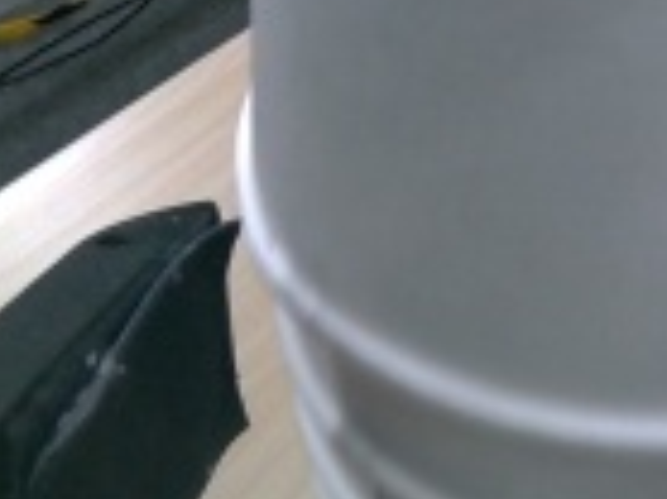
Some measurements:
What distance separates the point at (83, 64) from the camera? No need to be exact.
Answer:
approximately 167 centimeters
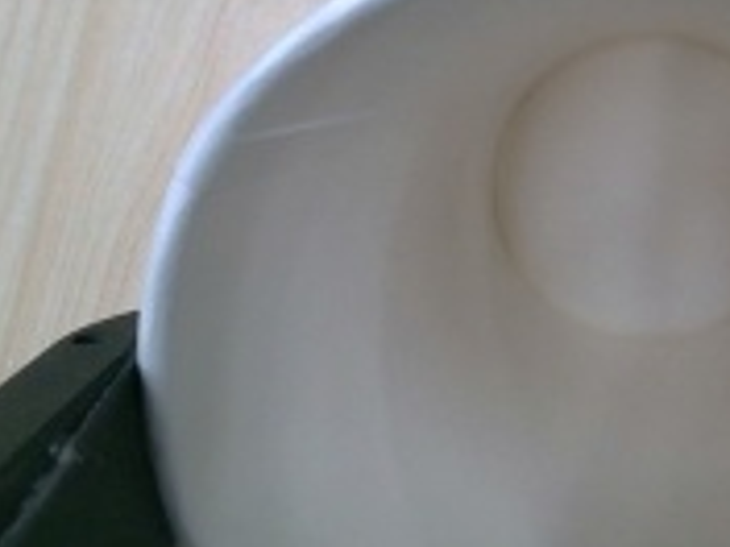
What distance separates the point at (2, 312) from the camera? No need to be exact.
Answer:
approximately 23 centimeters
